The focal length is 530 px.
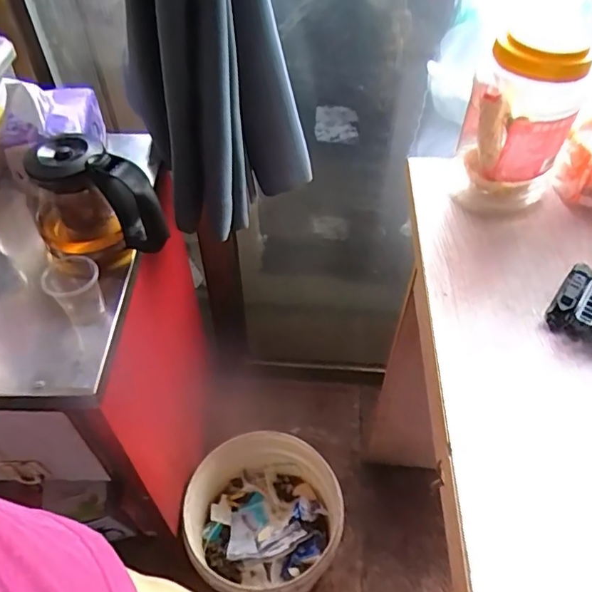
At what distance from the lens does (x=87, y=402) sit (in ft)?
1.62

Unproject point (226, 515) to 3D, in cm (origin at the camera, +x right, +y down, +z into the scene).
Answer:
(-13.4, 42.1, 100.1)

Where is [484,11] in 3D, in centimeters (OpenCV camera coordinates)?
(34.6, -52.0, 97.5)

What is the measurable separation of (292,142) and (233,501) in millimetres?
717

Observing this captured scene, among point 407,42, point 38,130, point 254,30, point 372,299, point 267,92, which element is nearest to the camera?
point 254,30

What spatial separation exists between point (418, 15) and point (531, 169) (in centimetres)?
41.0

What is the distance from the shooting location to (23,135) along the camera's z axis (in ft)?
2.14

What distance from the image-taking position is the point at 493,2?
96.4 centimetres

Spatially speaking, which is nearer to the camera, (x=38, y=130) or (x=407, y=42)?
(x=38, y=130)

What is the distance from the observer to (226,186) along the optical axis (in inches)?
24.70

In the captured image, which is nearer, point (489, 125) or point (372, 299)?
point (489, 125)

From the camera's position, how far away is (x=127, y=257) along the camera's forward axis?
0.60 m

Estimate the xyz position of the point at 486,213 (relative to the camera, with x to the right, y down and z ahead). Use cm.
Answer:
(19.6, -8.5, 54.4)

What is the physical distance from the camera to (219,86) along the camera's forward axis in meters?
0.51

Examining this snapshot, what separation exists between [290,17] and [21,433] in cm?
70.3

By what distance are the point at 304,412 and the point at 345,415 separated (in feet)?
0.33

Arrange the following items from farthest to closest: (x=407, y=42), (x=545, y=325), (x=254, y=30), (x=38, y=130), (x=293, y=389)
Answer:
(x=293, y=389) > (x=407, y=42) > (x=38, y=130) > (x=254, y=30) > (x=545, y=325)

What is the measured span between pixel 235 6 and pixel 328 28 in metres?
0.27

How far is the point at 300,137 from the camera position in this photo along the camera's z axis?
0.64m

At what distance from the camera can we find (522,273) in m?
0.50

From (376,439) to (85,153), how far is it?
0.77 meters

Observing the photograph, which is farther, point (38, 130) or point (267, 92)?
point (38, 130)

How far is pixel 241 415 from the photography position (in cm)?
124.0
